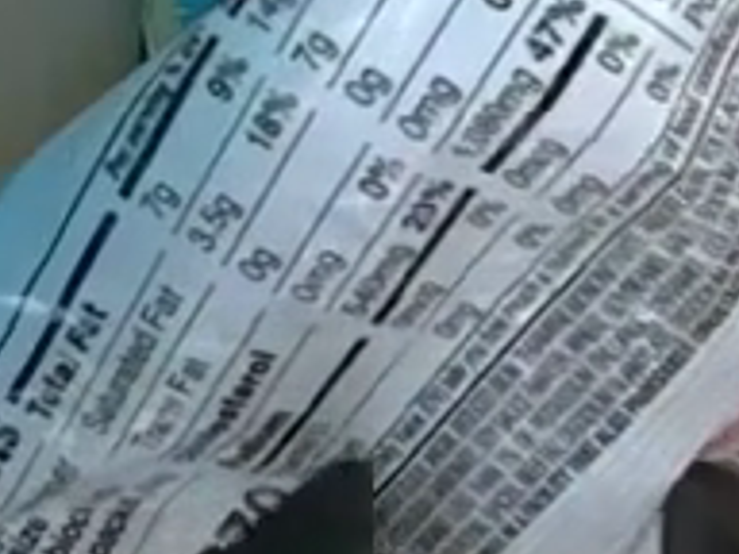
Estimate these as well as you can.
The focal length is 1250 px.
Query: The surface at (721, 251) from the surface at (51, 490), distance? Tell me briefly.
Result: I'd say 5.5 cm.
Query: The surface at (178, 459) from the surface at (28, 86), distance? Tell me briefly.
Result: I'd say 4.7 cm.
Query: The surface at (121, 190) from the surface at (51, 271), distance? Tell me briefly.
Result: I'd say 0.8 cm.
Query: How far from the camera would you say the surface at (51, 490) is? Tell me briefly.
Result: Approximately 9.5 cm.
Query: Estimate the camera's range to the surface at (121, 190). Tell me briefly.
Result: Depth: 8.7 cm.
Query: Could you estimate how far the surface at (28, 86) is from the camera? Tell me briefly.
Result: It's roughly 12.5 cm from the lens.
